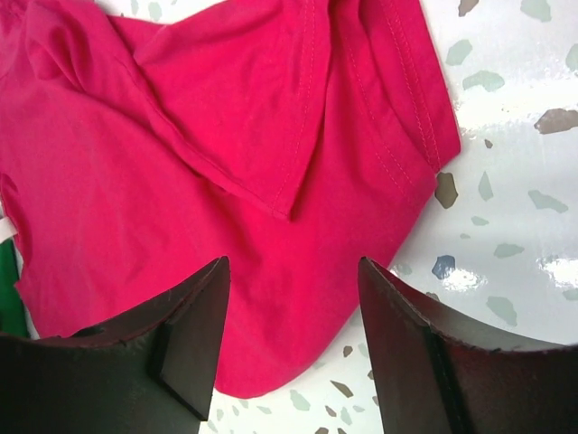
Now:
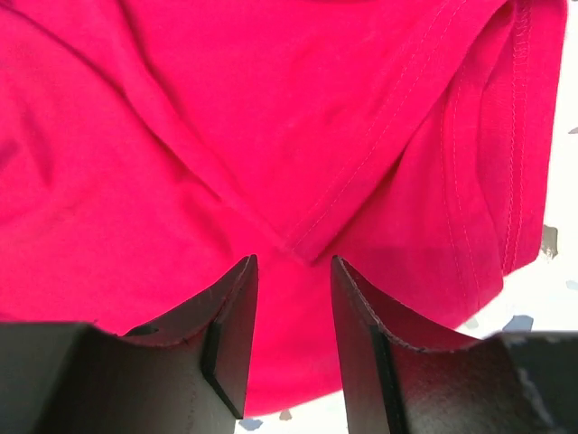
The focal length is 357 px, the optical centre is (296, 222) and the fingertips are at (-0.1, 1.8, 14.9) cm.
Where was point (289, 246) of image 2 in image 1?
[271, 207]
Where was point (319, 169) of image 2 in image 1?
[276, 144]
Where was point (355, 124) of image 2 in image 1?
[289, 99]
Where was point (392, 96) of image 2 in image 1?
[304, 68]
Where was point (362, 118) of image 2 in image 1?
[292, 93]
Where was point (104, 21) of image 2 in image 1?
[135, 89]
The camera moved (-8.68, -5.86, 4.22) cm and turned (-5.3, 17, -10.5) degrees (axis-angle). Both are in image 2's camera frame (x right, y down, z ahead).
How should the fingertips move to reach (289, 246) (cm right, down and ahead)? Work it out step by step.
In image 1: (271, 207)
Lens distortion: small
Without the rotation = (271, 207) rotated by (5.3, -17, 10.5) degrees = (165, 157)
Parallax in x = 165 - 289 = -124 px
Pixels from centre = 165 - 296 = -131 px
Depth = (focal length · move right - pixels from centre · move ahead) / parallax = (357 · (-8.68) - (-131) · 4.22) / (-124) = (-3098.76 - (-552.82)) / (-124) = -2545.94 / (-124) = 20.5 cm
Right of the camera = (x - centre x) · depth / focal length = (289 - 296) · 20.5 / 357 = -0.4 cm
Down from the camera = (y - centre y) · depth / focal length = (246 - 222) · 20.5 / 357 = 1.4 cm
From the fingertips = (right, down, depth) - fingertips = (-0.4, 1.4, 20.5) - (-0.1, 1.8, 14.9) = (-0.3, -0.4, 5.6) cm
Between the fingers? no
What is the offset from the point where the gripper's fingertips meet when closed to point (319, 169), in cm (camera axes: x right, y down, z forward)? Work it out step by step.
In image 1: (276, 144)
Lens distortion: small
Without the rotation = (276, 144) rotated by (5.3, -17, 10.5) degrees = (183, 90)
Parallax in x = 183 - 319 = -136 px
Pixels from centre = 183 - 296 = -113 px
Depth = (focal length · move right - pixels from centre · move ahead) / parallax = (357 · (-8.68) - (-113) · 4.22) / (-136) = (-3098.76 - (-476.86)) / (-136) = -2621.9 / (-136) = 19.3 cm
Right of the camera = (x - centre x) · depth / focal length = (319 - 296) · 19.3 / 357 = 1.2 cm
Down from the camera = (y - centre y) · depth / focal length = (169 - 222) · 19.3 / 357 = -2.9 cm
From the fingertips = (right, down, depth) - fingertips = (1.2, -2.9, 19.3) - (-0.1, 1.8, 14.9) = (1.3, -4.7, 4.4) cm
Between the fingers? no
